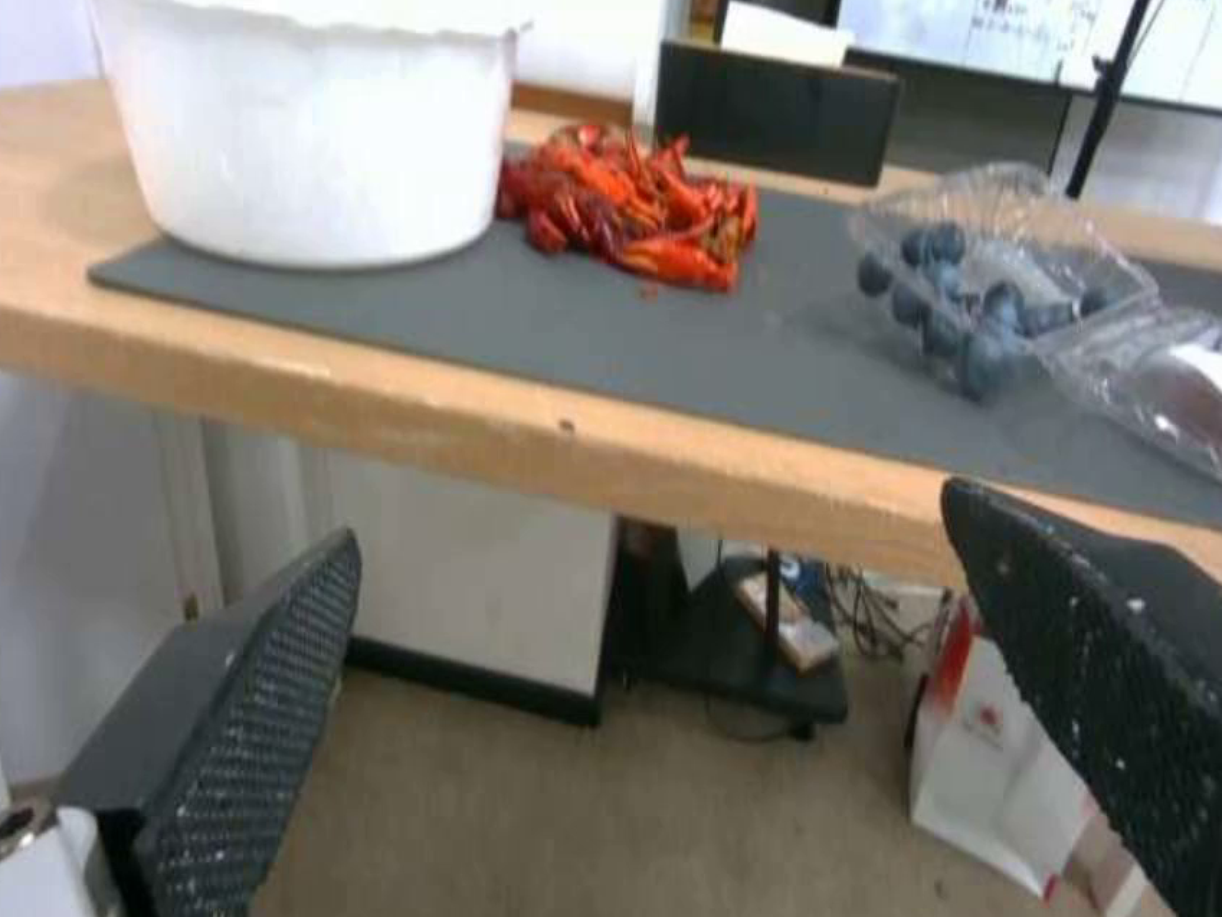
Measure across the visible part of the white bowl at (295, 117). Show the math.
True span ≈ 17.6 cm
Edges: (115, 98), (501, 139)
Span in pixels = sqrt((501 - 115)^2 + (139 - 98)^2) = 388 px
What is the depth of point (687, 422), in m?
0.279
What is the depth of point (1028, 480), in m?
0.276
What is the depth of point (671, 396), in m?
0.289
